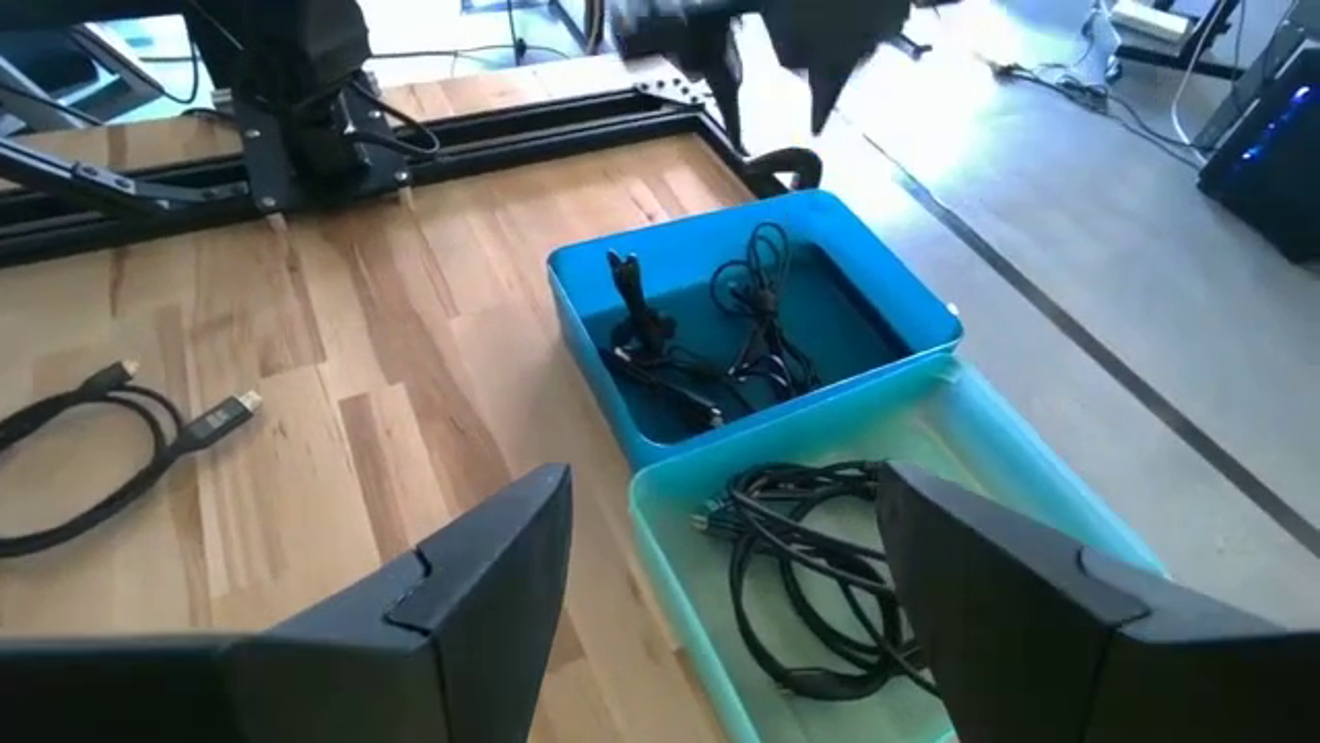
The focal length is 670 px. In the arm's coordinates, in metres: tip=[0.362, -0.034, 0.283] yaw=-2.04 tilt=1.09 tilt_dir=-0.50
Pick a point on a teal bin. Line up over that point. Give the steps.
Teal bin: at (933, 420)
Going straight down, the gripper lands: below the image
Offset right in the image ≈ 0.194 m
Offset up in the image ≈ 0.241 m
Image right, in the arm's axes = (cos(yaw), sin(yaw)) = (cos(-2.04), sin(-2.04)) = (-0.452, -0.892)
Image up, in the arm's axes = (-sin(yaw), cos(yaw)) = (0.892, -0.452)
Move = offset right · image right + offset up · image up = 0.194 · (-0.452, -0.892) + 0.241 · (0.892, -0.452) = (0.127, -0.282) m
Goal = tip + move = (0.362, -0.034) + (0.127, -0.282) = (0.489, -0.316) m
Distance to move = √(0.127² + (-0.282)²) = 0.309 m
Lined up before the move (within 0.02 m)? 0.309 ≥ 0.02, so no
